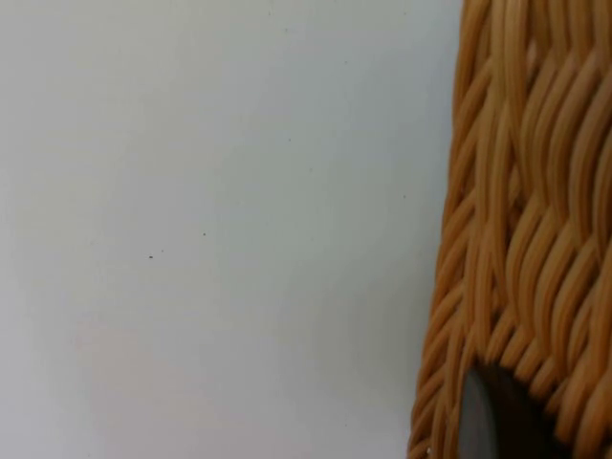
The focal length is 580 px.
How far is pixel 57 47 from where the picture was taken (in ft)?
0.61

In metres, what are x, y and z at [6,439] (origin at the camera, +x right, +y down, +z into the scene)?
(-0.110, 0.072, 0.214)

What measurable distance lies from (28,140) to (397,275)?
16.4cm

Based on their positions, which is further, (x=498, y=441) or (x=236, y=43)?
(x=236, y=43)

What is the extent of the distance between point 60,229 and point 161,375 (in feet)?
0.23

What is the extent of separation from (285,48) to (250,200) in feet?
0.19

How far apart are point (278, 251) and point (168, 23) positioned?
0.10 meters

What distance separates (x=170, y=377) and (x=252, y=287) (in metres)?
0.05

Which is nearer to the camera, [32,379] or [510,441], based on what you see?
[510,441]

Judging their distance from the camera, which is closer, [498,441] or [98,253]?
[498,441]

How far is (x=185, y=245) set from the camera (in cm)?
22.4

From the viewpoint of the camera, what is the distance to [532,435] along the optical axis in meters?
0.09

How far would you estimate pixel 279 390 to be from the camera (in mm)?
263

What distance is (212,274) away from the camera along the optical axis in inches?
9.16

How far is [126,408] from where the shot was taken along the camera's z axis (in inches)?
9.15

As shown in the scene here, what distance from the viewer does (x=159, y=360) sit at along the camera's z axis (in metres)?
0.23

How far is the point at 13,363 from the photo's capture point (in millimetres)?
209

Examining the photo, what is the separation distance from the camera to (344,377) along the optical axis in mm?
278

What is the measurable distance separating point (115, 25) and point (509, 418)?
170 millimetres

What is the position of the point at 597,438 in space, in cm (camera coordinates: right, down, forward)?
(5.1, 3.6, 10.6)

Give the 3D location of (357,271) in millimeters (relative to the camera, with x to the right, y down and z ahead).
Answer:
(21, 14, 264)
